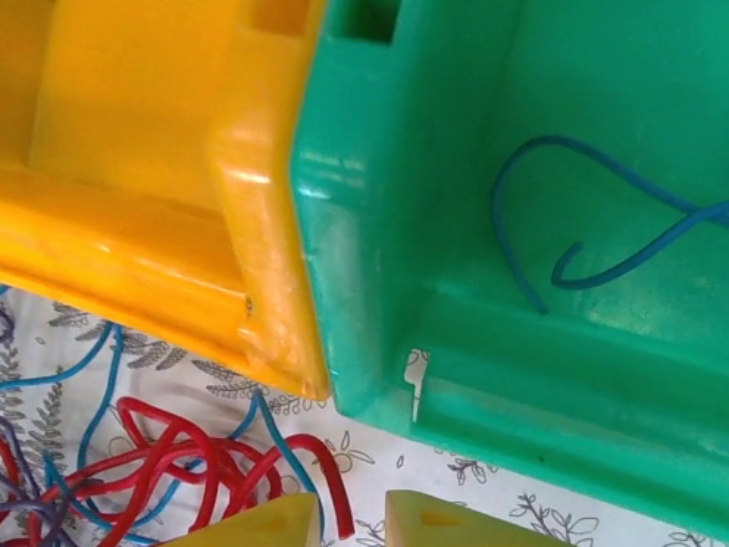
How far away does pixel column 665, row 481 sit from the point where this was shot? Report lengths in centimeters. 8.9 cm.
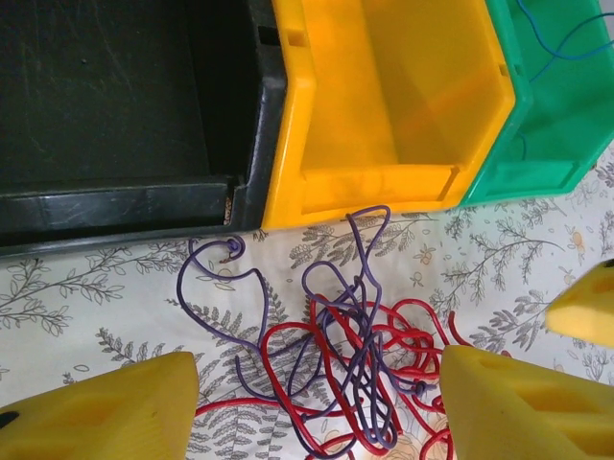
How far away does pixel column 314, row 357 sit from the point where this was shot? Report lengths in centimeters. 19.1 cm.
